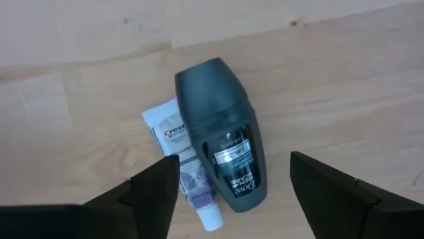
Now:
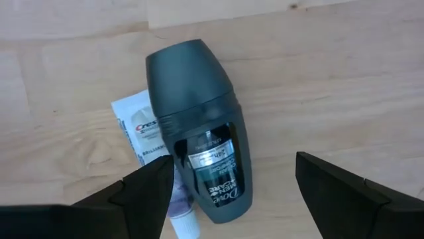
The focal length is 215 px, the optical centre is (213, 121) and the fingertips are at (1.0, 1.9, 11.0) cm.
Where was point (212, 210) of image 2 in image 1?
[233, 201]
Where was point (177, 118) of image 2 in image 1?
[203, 123]
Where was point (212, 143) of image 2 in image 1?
[233, 142]
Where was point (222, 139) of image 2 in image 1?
[241, 138]
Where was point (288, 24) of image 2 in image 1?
[290, 38]
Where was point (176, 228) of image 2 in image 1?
[202, 219]
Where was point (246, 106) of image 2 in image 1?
[259, 109]
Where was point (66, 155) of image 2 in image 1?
[103, 159]
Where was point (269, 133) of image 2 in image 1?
[279, 132]
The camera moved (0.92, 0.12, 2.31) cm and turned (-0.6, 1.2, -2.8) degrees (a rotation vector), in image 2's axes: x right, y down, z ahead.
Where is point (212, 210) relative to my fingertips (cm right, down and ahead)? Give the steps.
Match in image 1: (233, 201)
Lens distortion: small, but the parallax is too slight for a reliable depth
Depth by eye ≈ 13.2 cm
Right of the camera = (x − centre x) × depth / focal length = (212 − 213) × 13.2 / 215 = -0.1 cm
Down from the camera = (y − centre y) × depth / focal length = (210 − 121) × 13.2 / 215 = 5.5 cm
From the fingertips = (right, down, depth) − fingertips = (-0.1, 5.5, 13.2) − (1.0, 1.9, 11.0) = (-1.1, 3.6, 2.2) cm
If I closed now, would that point be between the fingertips? no
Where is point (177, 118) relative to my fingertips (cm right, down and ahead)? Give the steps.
Match in image 1: (203, 123)
Lens distortion: small
Without the rotation = (203, 123) rotated by (0.6, -1.2, 2.8) degrees = (198, 120)
Disparity in x = 198 − 177 = 21 px
Pixels from centre = 198 − 213 = -15 px
Depth = (focal length × move right − pixels from centre × move ahead) / disparity = (215 × 0.92 − (-15) × 2.31) / 21 = (197.8 − (-34.65)) / 21 = 232.45 / 21 = 11.1 cm
Right of the camera = (x − centre x) × depth / focal length = (177 − 213) × 11.1 / 215 = -1.9 cm
Down from the camera = (y − centre y) × depth / focal length = (118 − 121) × 11.1 / 215 = -0.2 cm
From the fingertips = (right, down, depth) − fingertips = (-1.9, -0.2, 11.1) − (1.0, 1.9, 11.0) = (-2.9, -2.1, 0.1) cm
If I closed now, would that point be between the fingertips? no
